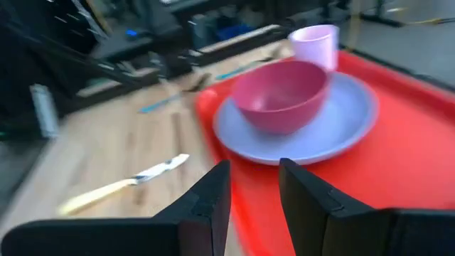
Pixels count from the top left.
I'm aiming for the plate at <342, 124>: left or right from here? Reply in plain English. Compared with the jaws, the plate at <342, 124> is off to the right.
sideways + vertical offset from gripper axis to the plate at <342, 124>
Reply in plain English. In the end effector's frame, pointing the fingers straight at the plate at <342, 124> calls for a shift of 6.5 in to the right and 2.6 in down.
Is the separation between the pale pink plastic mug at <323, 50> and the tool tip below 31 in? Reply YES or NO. YES
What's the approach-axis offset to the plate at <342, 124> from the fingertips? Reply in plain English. The forward distance from the fingertips along the tool axis to the plate at <342, 124> is 9.8 in.
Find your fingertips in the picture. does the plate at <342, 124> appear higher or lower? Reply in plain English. In the picture, the plate at <342, 124> appears higher than the fingertips.
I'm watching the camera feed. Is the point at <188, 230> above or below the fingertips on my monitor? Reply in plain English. The point at <188, 230> appears below the fingertips in the frame.
